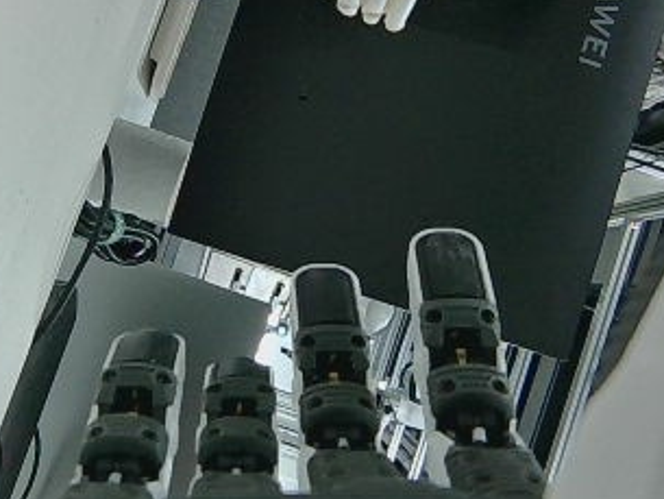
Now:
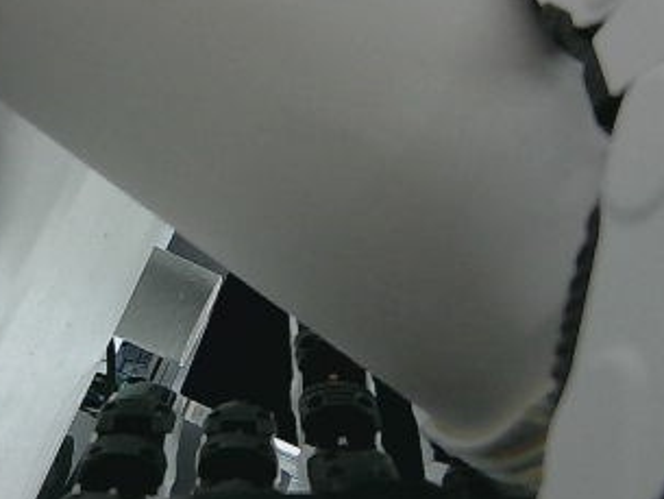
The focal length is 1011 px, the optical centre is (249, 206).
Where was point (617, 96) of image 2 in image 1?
on the gripper
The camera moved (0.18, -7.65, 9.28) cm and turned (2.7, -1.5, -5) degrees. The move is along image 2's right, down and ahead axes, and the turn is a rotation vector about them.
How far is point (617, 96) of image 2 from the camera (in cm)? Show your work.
In image 1: it moves with the camera, so can't triangulate
Depth ≈ 8.9 cm
